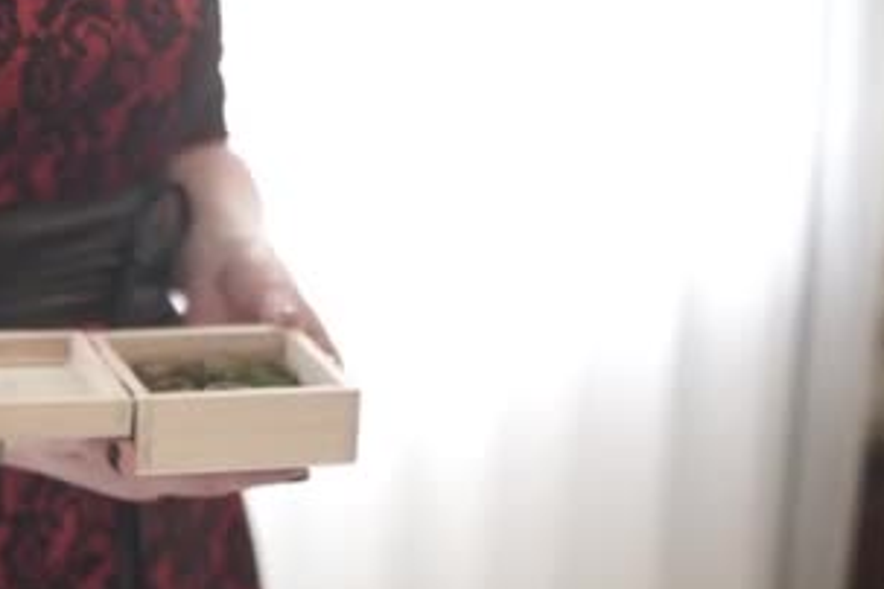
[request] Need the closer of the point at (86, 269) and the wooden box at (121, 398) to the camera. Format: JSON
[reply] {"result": "wooden box at (121, 398)"}
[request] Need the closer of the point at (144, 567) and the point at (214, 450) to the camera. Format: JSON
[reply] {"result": "point at (214, 450)"}
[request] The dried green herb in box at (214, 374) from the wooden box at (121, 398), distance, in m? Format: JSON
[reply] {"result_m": 0.12}
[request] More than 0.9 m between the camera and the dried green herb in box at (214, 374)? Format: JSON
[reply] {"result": true}
